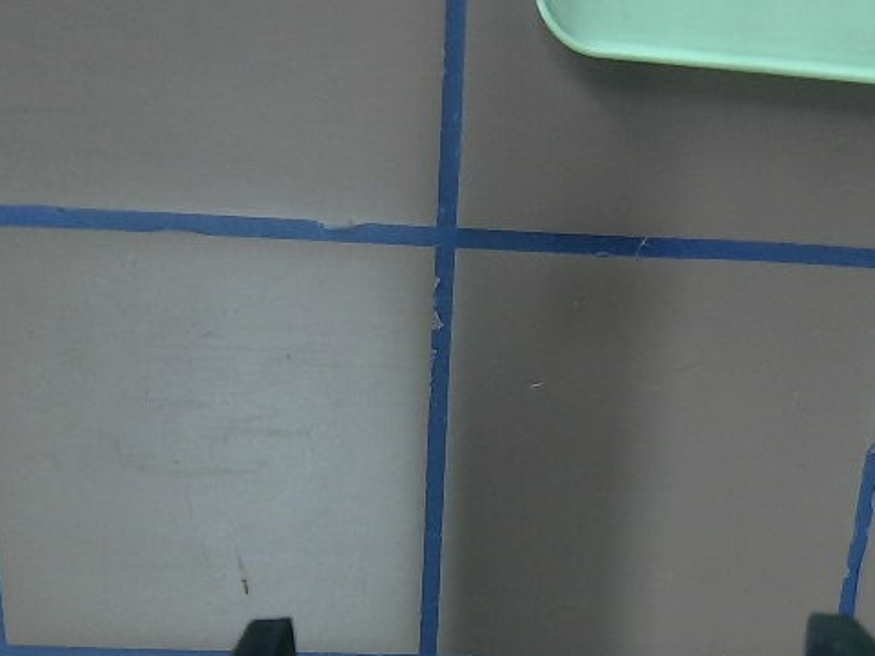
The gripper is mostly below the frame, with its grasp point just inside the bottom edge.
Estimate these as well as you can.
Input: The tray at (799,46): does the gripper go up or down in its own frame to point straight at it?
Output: Up
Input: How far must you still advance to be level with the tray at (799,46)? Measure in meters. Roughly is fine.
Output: 0.29 meters
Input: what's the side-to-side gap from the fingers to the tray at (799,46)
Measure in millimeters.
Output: Right: 132 millimeters
